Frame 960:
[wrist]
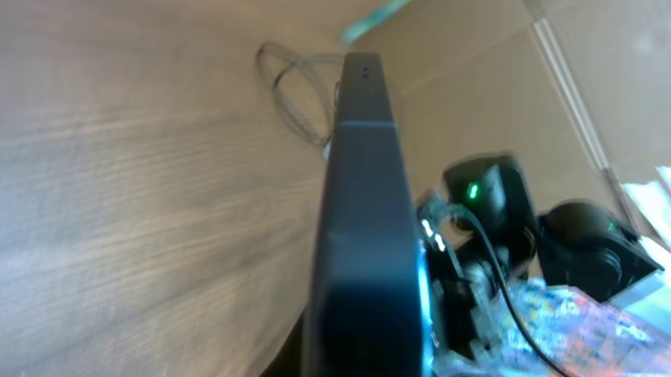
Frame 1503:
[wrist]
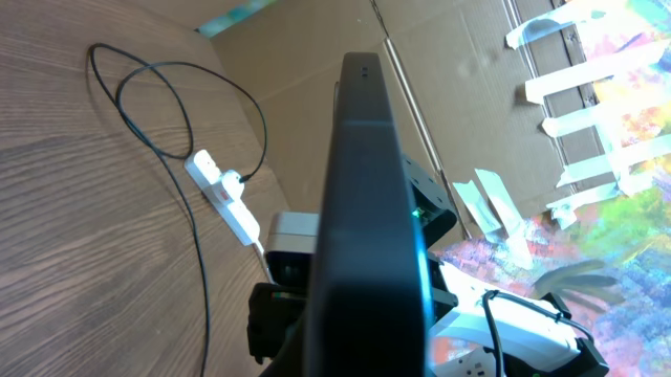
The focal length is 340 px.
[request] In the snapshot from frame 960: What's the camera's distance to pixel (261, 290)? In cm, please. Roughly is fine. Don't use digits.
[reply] Forty-one centimetres.
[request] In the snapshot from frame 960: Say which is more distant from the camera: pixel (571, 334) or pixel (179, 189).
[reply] Pixel (571, 334).
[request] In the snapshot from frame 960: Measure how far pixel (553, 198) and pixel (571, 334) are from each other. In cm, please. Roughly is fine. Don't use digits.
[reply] Thirty-seven centimetres.
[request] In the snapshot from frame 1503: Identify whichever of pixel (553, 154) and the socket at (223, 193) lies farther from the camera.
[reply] Pixel (553, 154).
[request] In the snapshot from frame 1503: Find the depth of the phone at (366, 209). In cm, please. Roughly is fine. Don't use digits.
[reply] Six centimetres.
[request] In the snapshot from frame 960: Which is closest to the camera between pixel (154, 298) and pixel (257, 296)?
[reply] Pixel (154, 298).
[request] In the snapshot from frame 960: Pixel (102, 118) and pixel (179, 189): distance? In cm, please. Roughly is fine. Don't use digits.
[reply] Ten centimetres.
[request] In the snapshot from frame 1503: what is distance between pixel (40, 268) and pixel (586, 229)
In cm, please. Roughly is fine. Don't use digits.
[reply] One hundred sixteen centimetres.
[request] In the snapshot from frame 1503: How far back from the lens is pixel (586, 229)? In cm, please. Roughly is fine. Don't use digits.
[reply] Ninety-four centimetres.
